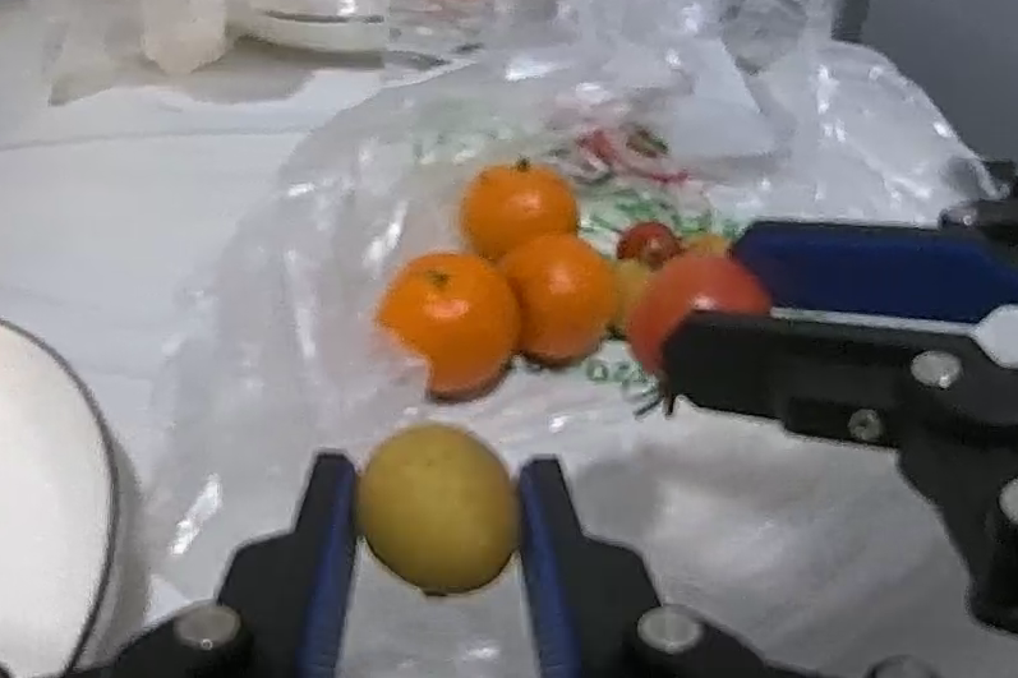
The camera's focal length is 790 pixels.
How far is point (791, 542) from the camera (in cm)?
20.5
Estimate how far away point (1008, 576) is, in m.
0.065
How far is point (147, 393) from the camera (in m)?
0.241
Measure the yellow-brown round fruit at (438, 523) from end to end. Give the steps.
Real size ≈ 2.6 cm
Opposite edges: (438, 423), (438, 596)
Size in pixels = 596 - 423 = 173 px
